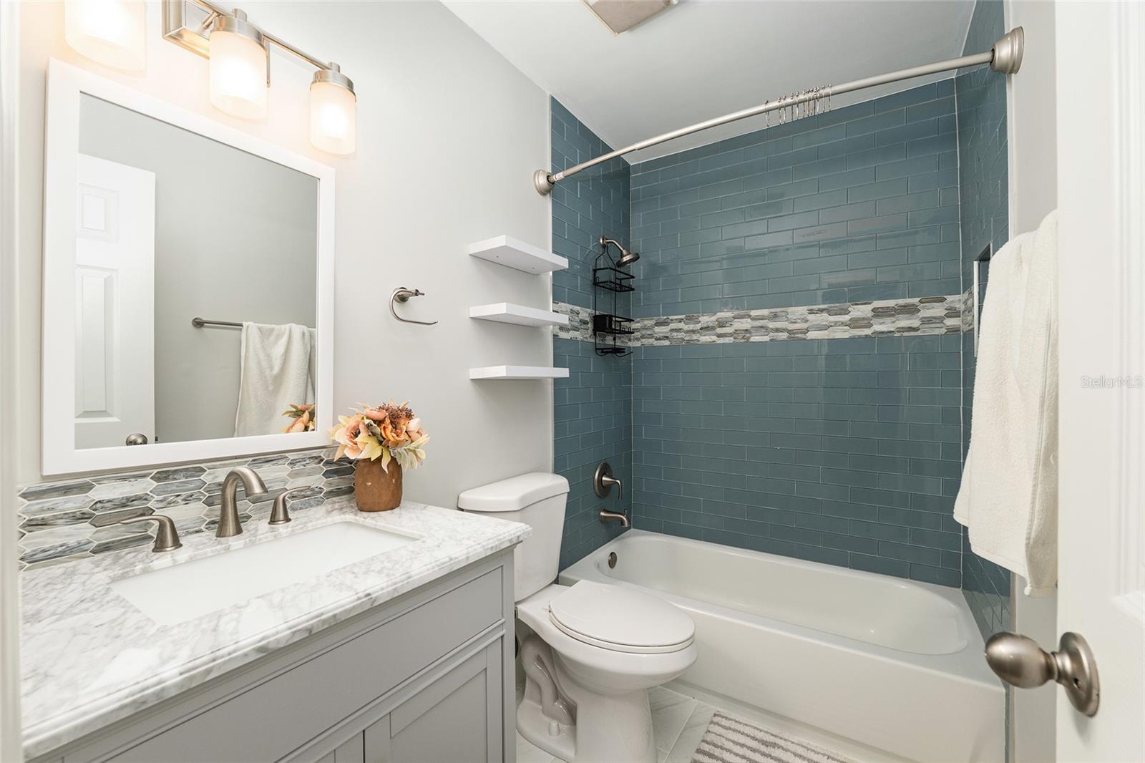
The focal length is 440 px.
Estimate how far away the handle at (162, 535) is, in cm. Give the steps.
Endpoints: (119, 523), (174, 523)
Actual span ≈ 10.3 cm
Span in the image = 174 - 119 = 55 px
Depth = focal length · actual span / span in the image = 440 · 10.3 / 55 = 82.4 cm
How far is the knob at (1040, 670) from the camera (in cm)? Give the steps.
Endpoints: (986, 642), (1099, 688)
Actual span ≈ 11.7 cm
Span in the image = √((1099 - 986)² + (688 - 642)²) = 122 px
Depth = focal length · actual span / span in the image = 440 · 11.7 / 122 = 42.2 cm
